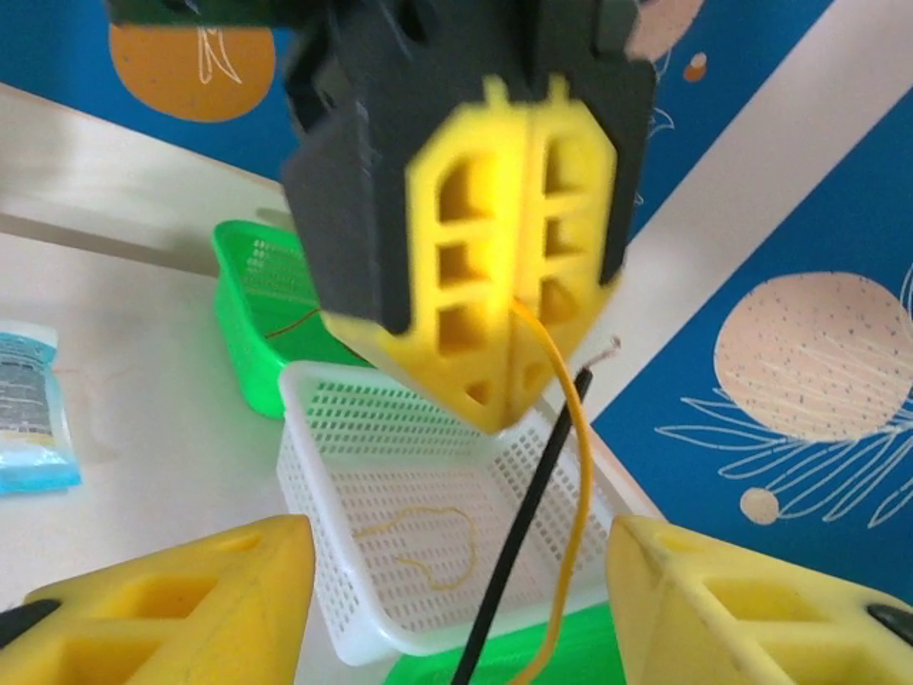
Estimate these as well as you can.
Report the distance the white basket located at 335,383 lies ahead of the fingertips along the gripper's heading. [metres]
~0.378m
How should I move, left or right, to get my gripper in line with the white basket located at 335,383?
left
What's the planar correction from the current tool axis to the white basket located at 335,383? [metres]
left by 0.114m / down by 0.195m
